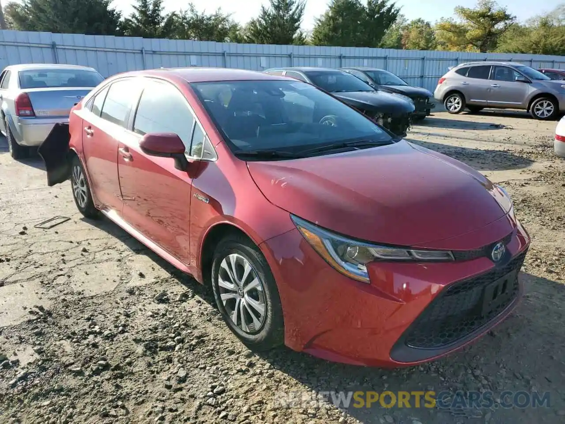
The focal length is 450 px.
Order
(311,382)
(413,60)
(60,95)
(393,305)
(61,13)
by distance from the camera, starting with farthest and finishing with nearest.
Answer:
1. (61,13)
2. (413,60)
3. (60,95)
4. (311,382)
5. (393,305)

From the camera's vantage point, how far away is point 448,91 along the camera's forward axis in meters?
15.3

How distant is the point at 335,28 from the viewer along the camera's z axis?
149ft

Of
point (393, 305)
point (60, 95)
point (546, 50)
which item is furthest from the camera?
point (546, 50)

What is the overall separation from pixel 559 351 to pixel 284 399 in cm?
168

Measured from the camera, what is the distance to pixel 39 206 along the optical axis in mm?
5410

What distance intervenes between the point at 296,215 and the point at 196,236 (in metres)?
0.88

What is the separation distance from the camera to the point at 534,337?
2.78 m

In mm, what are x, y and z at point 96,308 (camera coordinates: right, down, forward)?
(-1323, 689, 3166)

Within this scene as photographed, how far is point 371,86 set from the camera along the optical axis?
1084 cm

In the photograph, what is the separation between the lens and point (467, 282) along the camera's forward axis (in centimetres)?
213

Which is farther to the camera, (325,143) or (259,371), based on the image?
(325,143)

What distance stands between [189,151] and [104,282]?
1.40 m

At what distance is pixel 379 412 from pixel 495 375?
0.74 metres

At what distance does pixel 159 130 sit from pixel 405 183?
72.0 inches

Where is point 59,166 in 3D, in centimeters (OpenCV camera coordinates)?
(-251, -51, 502)

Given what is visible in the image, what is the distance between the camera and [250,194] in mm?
2455

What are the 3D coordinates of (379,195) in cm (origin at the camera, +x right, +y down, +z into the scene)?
(51, -8, 232)

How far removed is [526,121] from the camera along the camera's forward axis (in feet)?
44.8

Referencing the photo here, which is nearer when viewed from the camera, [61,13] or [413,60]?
[413,60]

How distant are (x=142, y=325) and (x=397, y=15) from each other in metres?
51.0

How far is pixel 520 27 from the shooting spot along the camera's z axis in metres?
46.4

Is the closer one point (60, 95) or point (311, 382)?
point (311, 382)
